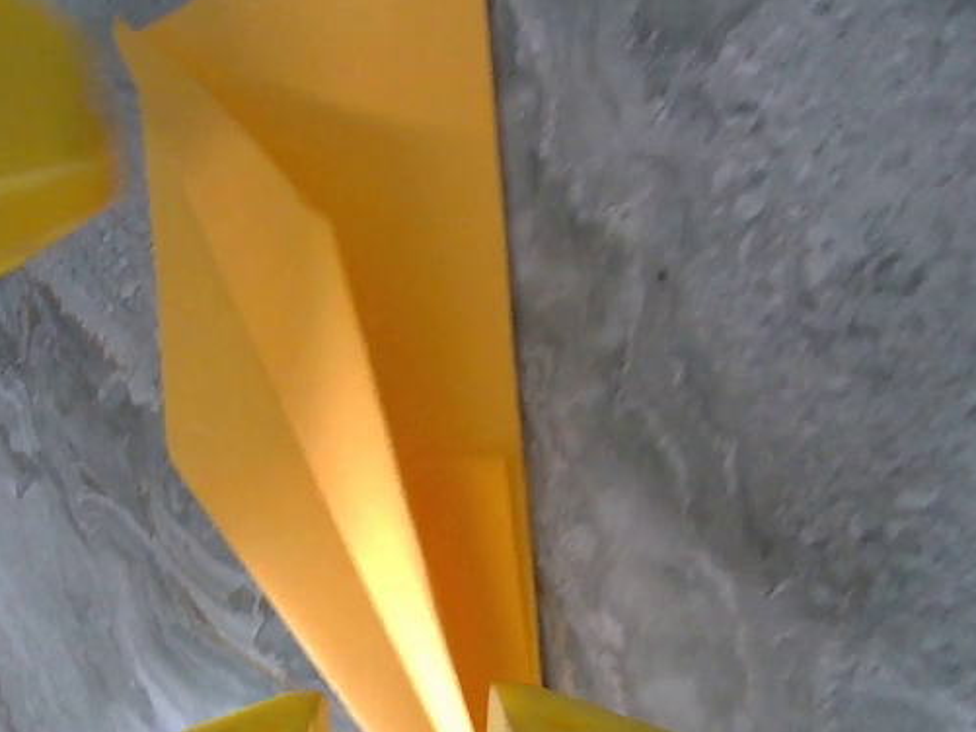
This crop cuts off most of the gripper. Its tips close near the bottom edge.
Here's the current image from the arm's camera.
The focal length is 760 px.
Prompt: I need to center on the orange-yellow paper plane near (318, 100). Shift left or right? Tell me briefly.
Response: Should be left.

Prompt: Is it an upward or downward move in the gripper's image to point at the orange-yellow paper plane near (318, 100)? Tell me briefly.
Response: Looks like up.

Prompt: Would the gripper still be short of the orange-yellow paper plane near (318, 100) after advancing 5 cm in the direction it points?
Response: yes

